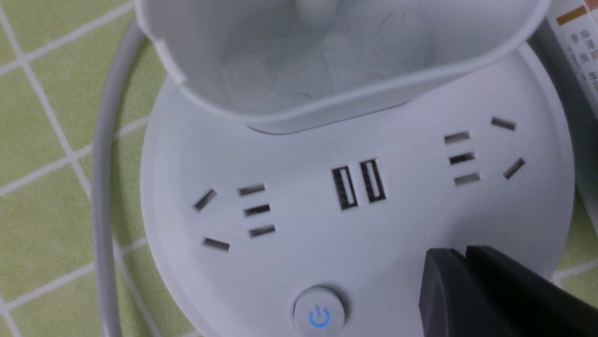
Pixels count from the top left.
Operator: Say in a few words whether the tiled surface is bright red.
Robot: No, it's greenish.
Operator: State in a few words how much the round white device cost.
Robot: Can't tell from the photo.
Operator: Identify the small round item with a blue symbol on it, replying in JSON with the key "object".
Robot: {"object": "power button"}
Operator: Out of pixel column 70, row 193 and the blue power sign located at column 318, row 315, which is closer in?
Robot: Looks like the blue power sign located at column 318, row 315.
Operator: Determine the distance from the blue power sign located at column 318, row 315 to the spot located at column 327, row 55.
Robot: Just about 7.5 centimeters.
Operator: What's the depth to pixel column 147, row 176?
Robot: 12.5 centimeters, roughly.
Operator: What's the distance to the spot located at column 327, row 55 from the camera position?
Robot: The spot located at column 327, row 55 sits about 12.1 centimeters away.
